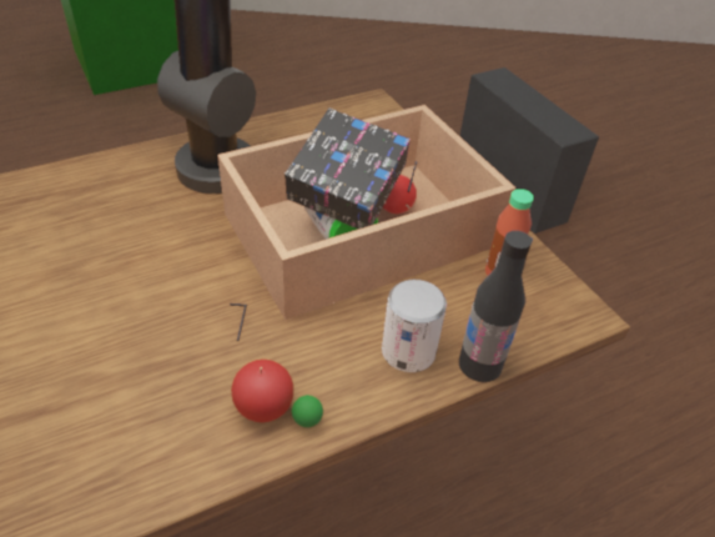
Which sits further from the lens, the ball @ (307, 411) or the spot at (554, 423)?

The spot at (554, 423).

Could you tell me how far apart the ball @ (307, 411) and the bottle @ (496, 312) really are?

25.5 cm.

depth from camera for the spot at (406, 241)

94.3 cm.

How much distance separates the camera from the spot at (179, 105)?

103.6 cm.

